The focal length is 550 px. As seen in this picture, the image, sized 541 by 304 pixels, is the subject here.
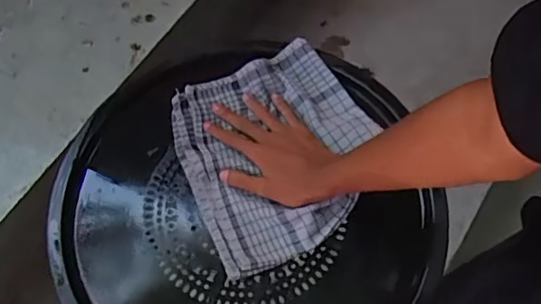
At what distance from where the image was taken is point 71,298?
1.935ft

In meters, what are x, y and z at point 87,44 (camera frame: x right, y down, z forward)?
(-0.337, -0.197, 1.009)

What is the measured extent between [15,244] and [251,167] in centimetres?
73.7

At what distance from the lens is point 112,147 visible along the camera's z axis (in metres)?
0.67

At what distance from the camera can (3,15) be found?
1067 mm

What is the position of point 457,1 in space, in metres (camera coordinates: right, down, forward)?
(0.465, -0.375, 1.365)

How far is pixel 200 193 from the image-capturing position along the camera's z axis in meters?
0.65

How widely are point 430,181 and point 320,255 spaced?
202 mm

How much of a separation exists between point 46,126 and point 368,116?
56.7 cm

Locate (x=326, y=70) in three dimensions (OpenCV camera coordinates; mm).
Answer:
(72, -105, 705)

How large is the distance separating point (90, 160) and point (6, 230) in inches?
24.55

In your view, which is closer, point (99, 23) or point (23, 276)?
point (99, 23)

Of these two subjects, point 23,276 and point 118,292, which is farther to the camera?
point 23,276

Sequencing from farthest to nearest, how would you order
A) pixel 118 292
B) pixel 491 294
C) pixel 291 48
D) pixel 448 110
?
pixel 291 48, pixel 118 292, pixel 491 294, pixel 448 110

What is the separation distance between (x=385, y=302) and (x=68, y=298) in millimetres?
345

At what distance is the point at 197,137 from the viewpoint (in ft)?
2.24

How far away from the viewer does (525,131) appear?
328 millimetres

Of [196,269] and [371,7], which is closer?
[196,269]

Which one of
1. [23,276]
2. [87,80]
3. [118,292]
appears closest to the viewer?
[118,292]

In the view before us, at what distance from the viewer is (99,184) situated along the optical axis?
2.118 feet

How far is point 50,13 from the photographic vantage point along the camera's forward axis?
1.05 m

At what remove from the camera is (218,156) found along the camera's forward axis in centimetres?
66.5

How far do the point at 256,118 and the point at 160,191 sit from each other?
14.8 cm
